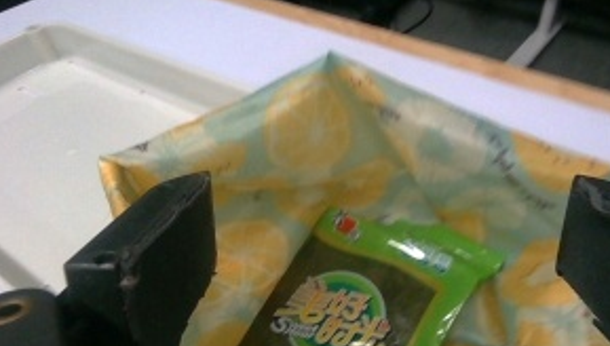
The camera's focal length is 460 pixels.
**Camera distance of the point at (378, 323)?**
22.7 cm

**How far away does the point at (241, 332) sit from the point where this was shot?**
22.1 cm

**How much farther off is the point at (437, 24) than the point at (1, 81)?**
122.5 cm

**How far does the point at (178, 13) lie from the point of view of this shot?**
56.1 cm

**Which has the larger depth value, the point at (45, 313) or the point at (26, 53)?**
the point at (26, 53)

